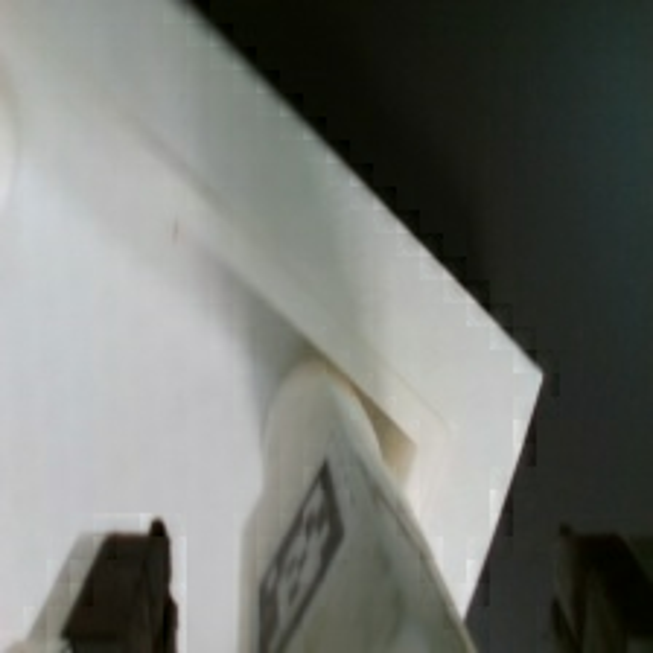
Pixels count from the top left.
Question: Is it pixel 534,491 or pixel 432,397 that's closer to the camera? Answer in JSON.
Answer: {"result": "pixel 432,397"}

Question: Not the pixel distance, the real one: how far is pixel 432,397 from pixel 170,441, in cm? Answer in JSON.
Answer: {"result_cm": 7.9}

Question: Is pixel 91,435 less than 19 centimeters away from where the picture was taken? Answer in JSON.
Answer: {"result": true}

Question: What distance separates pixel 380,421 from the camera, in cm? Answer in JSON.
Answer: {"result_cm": 12.4}

